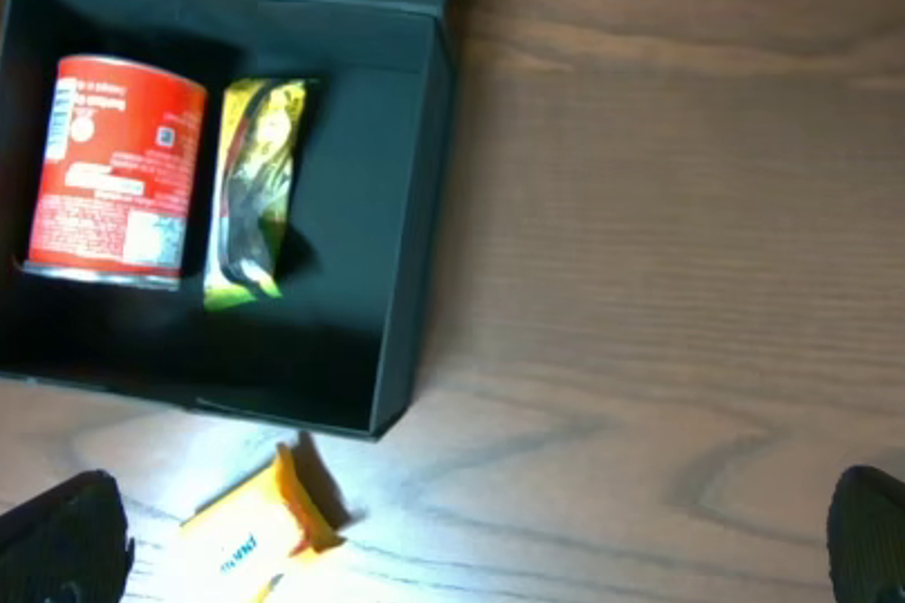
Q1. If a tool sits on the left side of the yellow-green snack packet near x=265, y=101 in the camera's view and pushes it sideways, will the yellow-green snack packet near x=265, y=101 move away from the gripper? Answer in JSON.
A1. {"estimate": "no"}

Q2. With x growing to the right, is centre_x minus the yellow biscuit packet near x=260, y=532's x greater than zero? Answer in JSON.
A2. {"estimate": "yes"}

